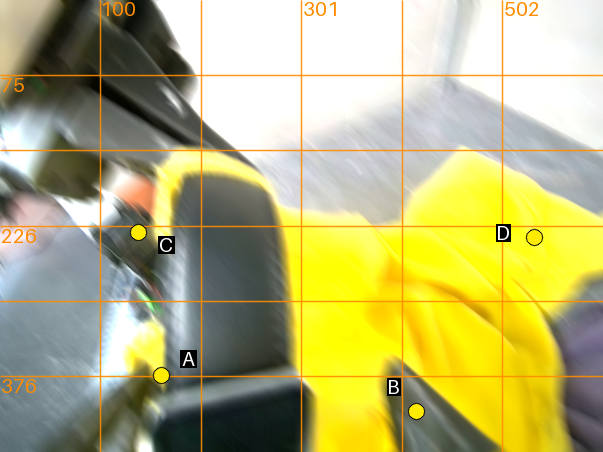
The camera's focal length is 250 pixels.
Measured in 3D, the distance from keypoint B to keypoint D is 36.0 cm.
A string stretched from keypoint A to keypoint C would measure 42.2 cm.
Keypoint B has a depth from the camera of 7.7 cm.
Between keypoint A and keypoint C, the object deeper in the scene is keypoint C.
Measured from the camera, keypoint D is 33.9 cm away.
